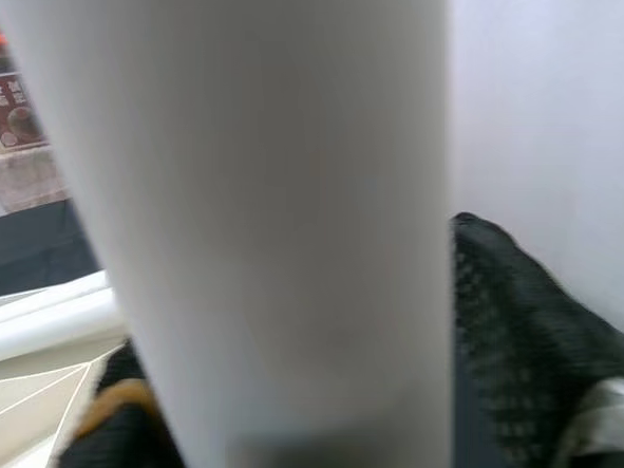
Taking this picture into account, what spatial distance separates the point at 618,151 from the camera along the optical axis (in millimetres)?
328

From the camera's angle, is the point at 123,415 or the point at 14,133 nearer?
the point at 123,415

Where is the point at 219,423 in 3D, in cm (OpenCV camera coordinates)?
(-1.4, 2.9, 6.6)

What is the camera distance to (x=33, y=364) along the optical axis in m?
0.349

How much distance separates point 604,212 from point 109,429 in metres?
0.398

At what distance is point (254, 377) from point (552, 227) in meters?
0.418

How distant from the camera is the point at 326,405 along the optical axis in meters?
0.062

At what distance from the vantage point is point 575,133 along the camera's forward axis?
0.356 metres

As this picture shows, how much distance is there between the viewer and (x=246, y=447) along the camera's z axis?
0.067 meters

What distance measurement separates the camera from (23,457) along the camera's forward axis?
0.284 m

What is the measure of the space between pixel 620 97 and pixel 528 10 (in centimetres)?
11.1

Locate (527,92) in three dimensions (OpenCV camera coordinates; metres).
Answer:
(0.198, -0.130, 0.388)

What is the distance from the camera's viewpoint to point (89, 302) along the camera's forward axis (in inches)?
14.35

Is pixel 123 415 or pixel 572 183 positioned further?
pixel 572 183

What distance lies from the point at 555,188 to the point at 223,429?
1.337 feet

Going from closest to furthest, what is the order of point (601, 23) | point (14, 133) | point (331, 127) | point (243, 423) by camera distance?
point (331, 127)
point (243, 423)
point (601, 23)
point (14, 133)

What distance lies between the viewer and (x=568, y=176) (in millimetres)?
374

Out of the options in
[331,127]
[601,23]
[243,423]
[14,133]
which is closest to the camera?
[331,127]

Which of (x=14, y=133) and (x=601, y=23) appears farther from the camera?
(x=14, y=133)

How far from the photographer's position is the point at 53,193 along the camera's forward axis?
3.211 ft

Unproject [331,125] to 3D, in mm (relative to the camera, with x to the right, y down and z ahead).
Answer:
(2, -11, 43)

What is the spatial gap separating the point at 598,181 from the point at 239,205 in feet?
1.277
